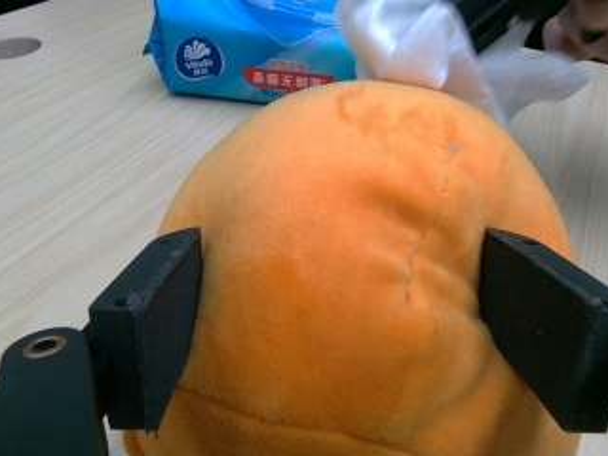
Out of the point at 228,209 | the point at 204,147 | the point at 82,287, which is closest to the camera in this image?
the point at 228,209

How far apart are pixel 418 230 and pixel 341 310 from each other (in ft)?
0.075

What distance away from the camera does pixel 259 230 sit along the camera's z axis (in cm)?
7.7

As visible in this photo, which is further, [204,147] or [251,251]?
[204,147]

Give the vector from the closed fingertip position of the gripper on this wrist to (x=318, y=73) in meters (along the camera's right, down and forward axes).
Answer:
(0.000, -0.109, 0.156)

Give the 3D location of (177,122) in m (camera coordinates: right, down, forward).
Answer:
(-0.086, -0.072, 0.281)

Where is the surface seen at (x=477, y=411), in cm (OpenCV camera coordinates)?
(3.1, 3.3, 7.3)

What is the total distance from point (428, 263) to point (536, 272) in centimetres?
1.8

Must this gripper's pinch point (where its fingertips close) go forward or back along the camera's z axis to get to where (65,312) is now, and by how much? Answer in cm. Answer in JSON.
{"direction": "forward", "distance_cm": 6.1}

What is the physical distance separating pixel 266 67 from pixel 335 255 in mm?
230

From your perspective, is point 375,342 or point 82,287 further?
point 82,287

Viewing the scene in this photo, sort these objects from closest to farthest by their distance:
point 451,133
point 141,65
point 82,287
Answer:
point 451,133
point 82,287
point 141,65

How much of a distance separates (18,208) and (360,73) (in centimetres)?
19.3

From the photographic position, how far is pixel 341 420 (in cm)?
6.9

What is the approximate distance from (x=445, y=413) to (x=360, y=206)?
39 millimetres

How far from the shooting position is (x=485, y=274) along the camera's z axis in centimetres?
8.4

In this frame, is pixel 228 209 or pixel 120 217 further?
pixel 120 217

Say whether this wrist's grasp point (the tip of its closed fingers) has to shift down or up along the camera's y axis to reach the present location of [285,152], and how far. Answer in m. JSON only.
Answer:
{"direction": "up", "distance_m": 0.023}

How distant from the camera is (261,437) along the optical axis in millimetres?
72

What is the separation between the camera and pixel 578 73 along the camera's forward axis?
0.151 m

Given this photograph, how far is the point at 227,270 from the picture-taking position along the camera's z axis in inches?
3.13

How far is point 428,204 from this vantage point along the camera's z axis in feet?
0.274

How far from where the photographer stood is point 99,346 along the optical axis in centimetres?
6.5

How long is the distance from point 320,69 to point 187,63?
0.092m

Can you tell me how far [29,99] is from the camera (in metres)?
0.299

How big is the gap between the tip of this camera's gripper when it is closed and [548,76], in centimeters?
10.9

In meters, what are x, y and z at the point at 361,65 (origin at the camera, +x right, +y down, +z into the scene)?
(0.020, -0.055, 0.140)
